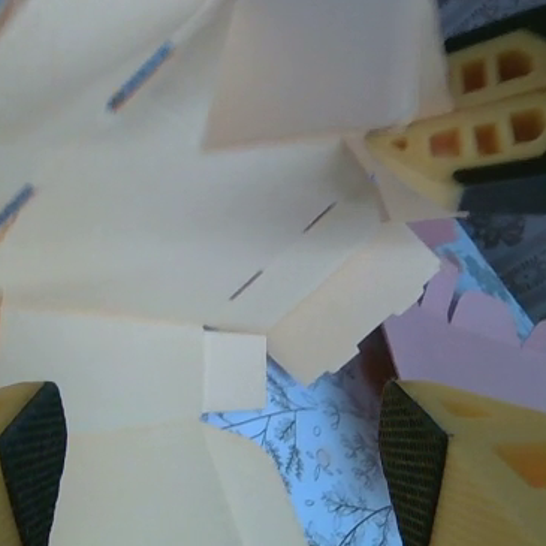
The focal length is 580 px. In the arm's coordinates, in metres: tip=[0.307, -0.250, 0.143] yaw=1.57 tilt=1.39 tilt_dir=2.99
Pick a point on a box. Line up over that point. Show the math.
Box: pixel (118, 180)
Where the gripper would land: left of the picture
Gap right in the picture ≈ -0.017 m (measured in the arm's xy plane; from this camera angle, the point appears right of the landing spot)
Gap up in the picture ≈ 0.066 m
Picture right, in the arm's axes = (cos(yaw), sin(yaw)) = (cos(1.57), sin(1.57)) = (0.001, 1.000)
Picture up, in the arm's axes = (-sin(yaw), cos(yaw)) = (-1.000, 0.001)
Move = gap right × picture right + gap up × picture up = -0.017 × (0.001, 1.000) + 0.066 × (-1.000, 0.001) = (-0.066, -0.017) m
Target = tip + move = (0.307, -0.250) + (-0.066, -0.017) = (0.241, -0.267) m
Length of the move = √((-0.066)² + (-0.017)²) = 0.068 m
Lined up already (within 0.02 m)? 0.068 ≥ 0.02, so no
